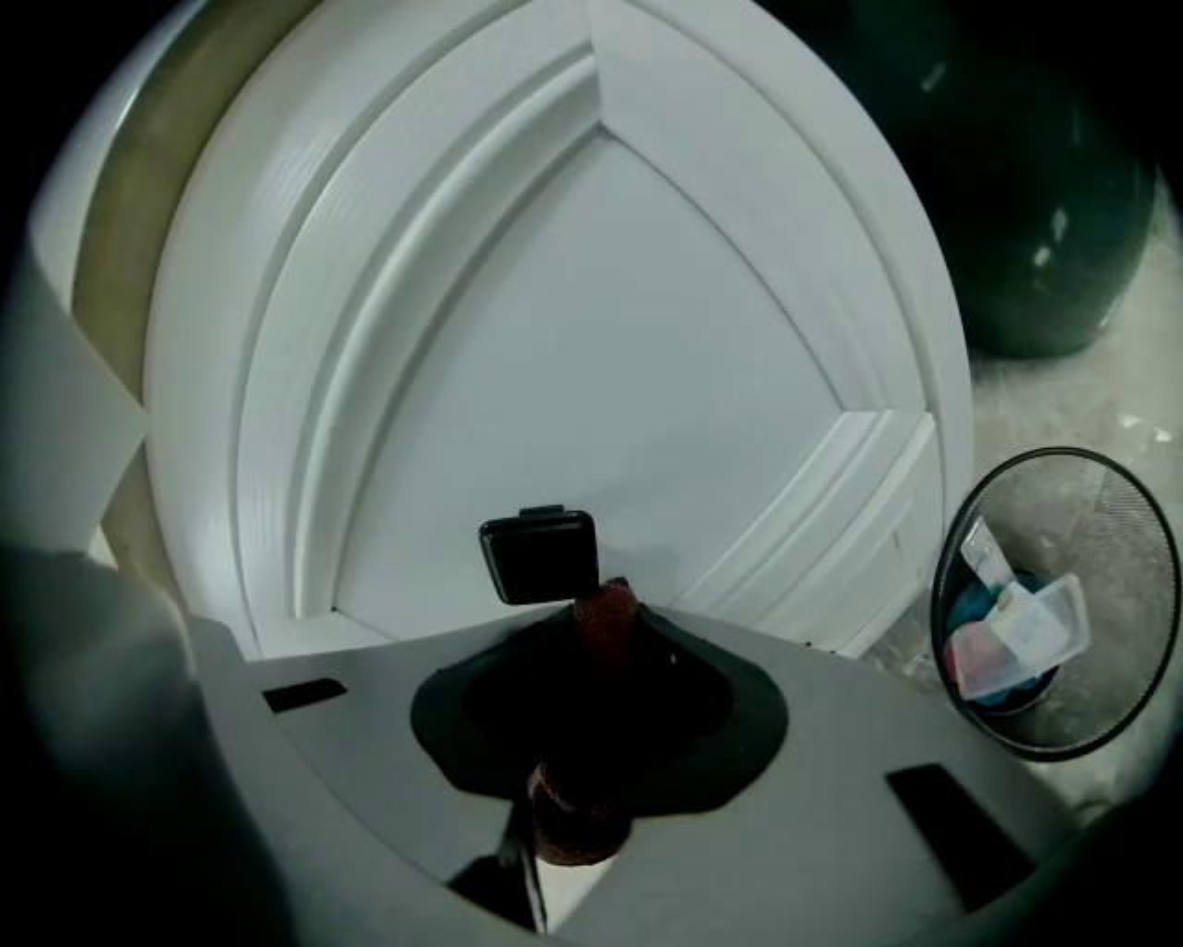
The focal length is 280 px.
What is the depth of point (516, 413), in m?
0.071
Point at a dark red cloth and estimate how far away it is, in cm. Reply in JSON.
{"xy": [605, 611], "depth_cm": 9.3}
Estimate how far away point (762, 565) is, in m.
0.099
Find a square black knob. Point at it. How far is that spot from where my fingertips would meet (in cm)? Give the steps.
Where the fingertips would meet: pixel (580, 602), depth ≈ 10.7 cm
Square black knob: pixel (538, 555), depth ≈ 7.1 cm
Ahead = object depth - fingertip depth = 7.1 - 10.7 = -3.6 cm
Right of the fingertips ≈ -0.9 cm
Down from the fingertips ≈ -3.1 cm
Distance = sqrt(ahead^2 + right^2 + down^2) = sqrt((-3.6)^2 + (-0.9)^2 + (-3.1)^2) = 4.8 cm
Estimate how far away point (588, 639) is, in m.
0.087
